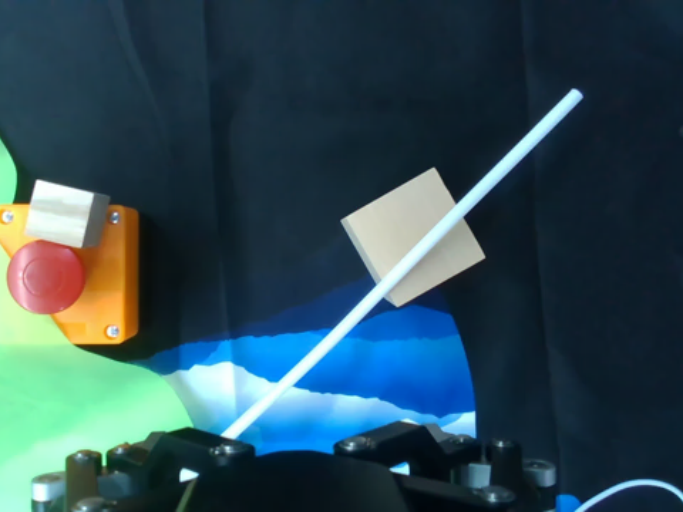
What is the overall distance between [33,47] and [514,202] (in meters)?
0.329

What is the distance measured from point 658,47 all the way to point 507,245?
0.537ft

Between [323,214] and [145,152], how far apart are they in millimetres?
123

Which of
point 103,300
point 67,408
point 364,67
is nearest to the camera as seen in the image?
point 103,300

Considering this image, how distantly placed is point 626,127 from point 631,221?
6.2 centimetres

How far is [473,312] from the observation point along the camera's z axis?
1.411 feet

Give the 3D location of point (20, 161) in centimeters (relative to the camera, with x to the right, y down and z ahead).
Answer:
(-20.8, -6.1, 40.7)

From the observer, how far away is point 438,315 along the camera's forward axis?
1.406 ft

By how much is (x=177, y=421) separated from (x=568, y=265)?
275 millimetres

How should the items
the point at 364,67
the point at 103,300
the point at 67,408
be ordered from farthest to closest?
1. the point at 364,67
2. the point at 67,408
3. the point at 103,300

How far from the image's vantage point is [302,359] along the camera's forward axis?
1.384ft

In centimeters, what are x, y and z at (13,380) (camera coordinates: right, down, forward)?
(-19.7, 7.5, 37.8)

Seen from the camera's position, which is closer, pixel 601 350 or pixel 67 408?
pixel 67 408

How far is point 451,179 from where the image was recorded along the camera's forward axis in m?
0.428

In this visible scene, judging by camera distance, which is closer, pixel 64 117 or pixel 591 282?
pixel 64 117

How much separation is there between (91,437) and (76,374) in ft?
0.162

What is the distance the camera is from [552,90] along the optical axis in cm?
43.2

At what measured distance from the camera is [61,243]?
0.329 meters

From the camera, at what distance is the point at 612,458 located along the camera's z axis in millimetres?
437

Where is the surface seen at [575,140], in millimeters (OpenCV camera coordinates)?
(154, -76, 434)

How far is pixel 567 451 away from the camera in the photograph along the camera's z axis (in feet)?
1.428

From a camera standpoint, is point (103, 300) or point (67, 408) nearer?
point (103, 300)

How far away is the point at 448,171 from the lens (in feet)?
1.404
